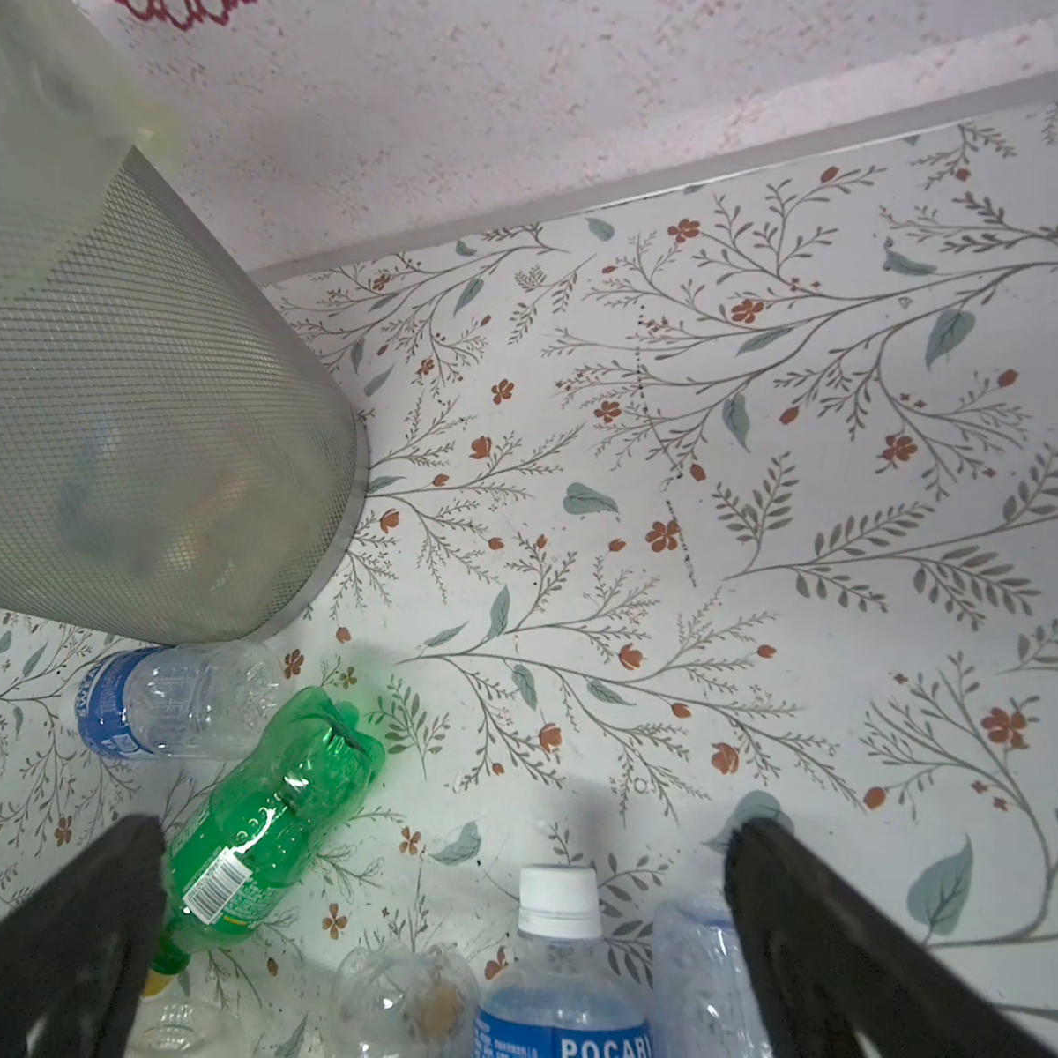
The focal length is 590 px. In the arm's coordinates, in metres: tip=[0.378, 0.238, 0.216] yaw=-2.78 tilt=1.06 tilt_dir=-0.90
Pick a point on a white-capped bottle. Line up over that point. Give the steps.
White-capped bottle: at (558, 1008)
Going straight down, the gripper lands at: (676, 877)
Offset right in the picture ≈ -0.035 m
Offset up in the picture ≈ -0.037 m
Picture right, in the arm's axes = (cos(yaw), sin(yaw)) = (cos(-2.78), sin(-2.78)) = (-0.935, -0.354)
Picture up, in the arm's axes = (-sin(yaw), cos(yaw)) = (0.354, -0.935)
Move = offset right * picture right + offset up * picture up = -0.035 * (-0.935, -0.354) + (-0.037) * (0.354, -0.935) = (0.020, 0.047) m
Goal = tip + move = (0.378, 0.238) + (0.020, 0.047) = (0.398, 0.285) m
Distance to move = sqrt(0.020^2 + 0.047^2) = 0.051 m
Lined up to begin with (within 0.02 m)? 0.051 >= 0.02, so no
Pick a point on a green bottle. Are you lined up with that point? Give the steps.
Green bottle: at (294, 787)
Going straight down, the gripper lands at: (676, 877)
Offset right in the picture ≈ -0.164 m
Offset up in the picture ≈ 0.034 m
Picture right, in the arm's axes = (cos(yaw), sin(yaw)) = (cos(-2.78), sin(-2.78)) = (-0.935, -0.354)
Picture up, in the arm's axes = (-sin(yaw), cos(yaw)) = (0.354, -0.935)
Move = offset right * picture right + offset up * picture up = -0.164 * (-0.935, -0.354) + 0.034 * (0.354, -0.935) = (0.165, 0.026) m
Goal = tip + move = (0.378, 0.238) + (0.165, 0.026) = (0.543, 0.264) m
Distance to move = sqrt(0.165^2 + 0.026^2) = 0.167 m
Lined up (within 0.02 m)? 0.167 >= 0.02, so no
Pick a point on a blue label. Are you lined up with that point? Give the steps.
Blue label: at (100, 707)
Going straight down, the gripper lands at: (676, 877)
Offset right in the picture ≈ -0.308 m
Offset up in the picture ≈ 0.080 m
Picture right, in the arm's axes = (cos(yaw), sin(yaw)) = (cos(-2.78), sin(-2.78)) = (-0.935, -0.354)
Picture up, in the arm's axes = (-sin(yaw), cos(yaw)) = (0.354, -0.935)
Move = offset right * picture right + offset up * picture up = -0.308 * (-0.935, -0.354) + 0.080 * (0.354, -0.935) = (0.316, 0.034) m
Goal = tip + move = (0.378, 0.238) + (0.316, 0.034) = (0.694, 0.272) m
Distance to move = sqrt(0.316^2 + 0.034^2) = 0.318 m
Lined up (within 0.02 m)? 0.318 >= 0.02, so no
